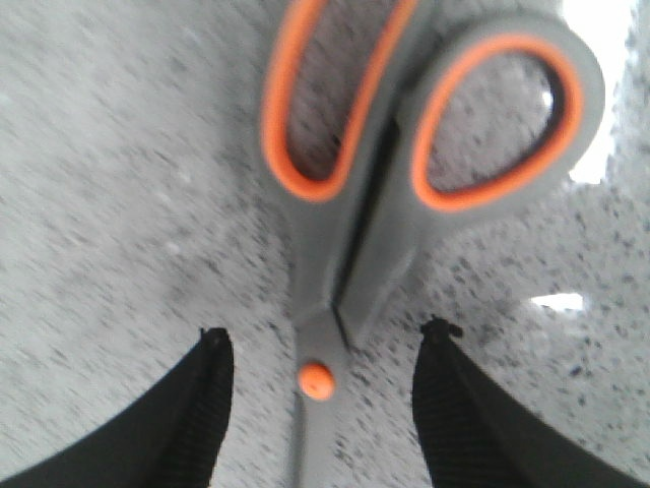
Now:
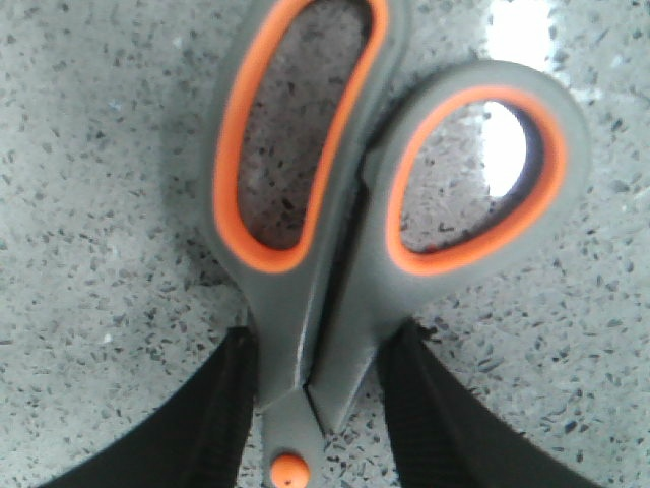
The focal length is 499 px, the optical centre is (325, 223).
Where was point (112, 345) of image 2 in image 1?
[176, 253]
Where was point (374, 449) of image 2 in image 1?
[394, 371]
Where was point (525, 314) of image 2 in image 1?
[544, 263]
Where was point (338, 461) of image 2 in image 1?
[362, 378]
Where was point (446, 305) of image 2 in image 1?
[470, 246]
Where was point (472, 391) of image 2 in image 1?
[489, 331]
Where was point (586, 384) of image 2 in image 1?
[595, 334]
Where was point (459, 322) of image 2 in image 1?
[481, 264]
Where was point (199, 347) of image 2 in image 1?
[250, 263]
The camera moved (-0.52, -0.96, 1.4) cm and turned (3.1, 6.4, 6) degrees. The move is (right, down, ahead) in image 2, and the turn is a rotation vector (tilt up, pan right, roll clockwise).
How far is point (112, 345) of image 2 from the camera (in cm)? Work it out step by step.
Same point in image 1: (176, 253)
Lens distortion: small
Without the rotation = (176, 253) rotated by (-3.1, -6.4, -6) degrees = (118, 301)
Shift in y = 301 - 345 = -44 px
Pixels from centre = 301 - 223 = 78 px
Depth = (focal length × move down - pixels from centre × move ahead) / shift = (499 × (-0.96) - 78 × 1.4) / (-44) = (-479.04 - 109.2) / (-44) = -588.24 / (-44) = 13.4 cm
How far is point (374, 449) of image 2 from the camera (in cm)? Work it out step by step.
Same point in image 1: (394, 371)
Lens distortion: small
Without the rotation = (394, 371) rotated by (-3.1, -6.4, -6) degrees = (355, 394)
Shift in y = 394 - 449 = -55 px
Pixels from centre = 394 - 223 = 171 px
Depth = (focal length × move down - pixels from centre × move ahead) / shift = (499 × (-0.96) - 171 × 1.4) / (-55) = (-479.04 - 239.4) / (-55) = -718.44 / (-55) = 13.1 cm
